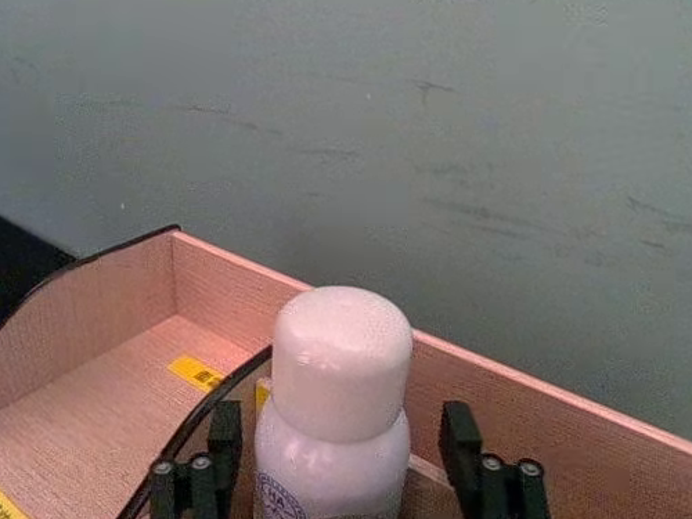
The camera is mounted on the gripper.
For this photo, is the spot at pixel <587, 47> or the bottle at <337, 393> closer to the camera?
bottle at <337, 393>

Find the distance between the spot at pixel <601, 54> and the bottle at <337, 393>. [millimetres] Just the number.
191

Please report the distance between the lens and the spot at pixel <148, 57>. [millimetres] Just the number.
385

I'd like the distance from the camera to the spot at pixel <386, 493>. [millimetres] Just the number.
147

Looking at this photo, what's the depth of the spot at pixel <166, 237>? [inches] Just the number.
11.6

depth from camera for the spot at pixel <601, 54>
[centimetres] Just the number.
23.2

